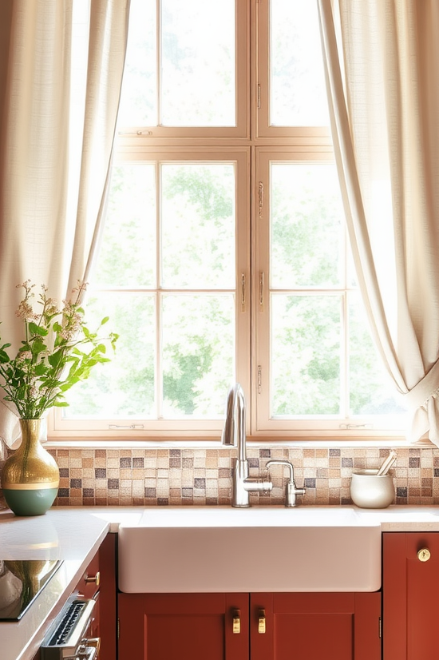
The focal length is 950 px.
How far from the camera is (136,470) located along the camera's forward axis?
3230mm

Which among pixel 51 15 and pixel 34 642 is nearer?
pixel 34 642

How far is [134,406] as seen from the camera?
133 inches

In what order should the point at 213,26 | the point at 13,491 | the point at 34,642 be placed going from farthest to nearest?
the point at 213,26, the point at 13,491, the point at 34,642

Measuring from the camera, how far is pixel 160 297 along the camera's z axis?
11.1 ft

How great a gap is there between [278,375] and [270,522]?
653 millimetres

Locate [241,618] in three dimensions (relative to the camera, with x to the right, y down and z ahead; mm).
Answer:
(66, 858, 2824)

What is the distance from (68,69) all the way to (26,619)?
6.55 feet

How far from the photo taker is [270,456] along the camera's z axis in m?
3.22

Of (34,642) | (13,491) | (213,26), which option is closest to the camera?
(34,642)

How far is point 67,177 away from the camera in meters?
3.14

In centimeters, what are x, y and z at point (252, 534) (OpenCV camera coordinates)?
(10, 60, 281)

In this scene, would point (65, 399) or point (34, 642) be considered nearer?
point (34, 642)

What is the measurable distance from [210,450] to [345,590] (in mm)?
689

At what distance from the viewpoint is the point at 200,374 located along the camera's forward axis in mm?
3373

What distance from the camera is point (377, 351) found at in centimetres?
314

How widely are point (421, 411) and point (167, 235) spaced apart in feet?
3.57

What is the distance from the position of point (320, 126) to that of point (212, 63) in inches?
17.5

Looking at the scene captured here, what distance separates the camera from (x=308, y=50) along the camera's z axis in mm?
3377

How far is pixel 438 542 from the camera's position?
9.24ft

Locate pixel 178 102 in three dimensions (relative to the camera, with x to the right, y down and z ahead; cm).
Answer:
(-14, -81, 341)

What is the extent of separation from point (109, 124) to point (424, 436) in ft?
4.82
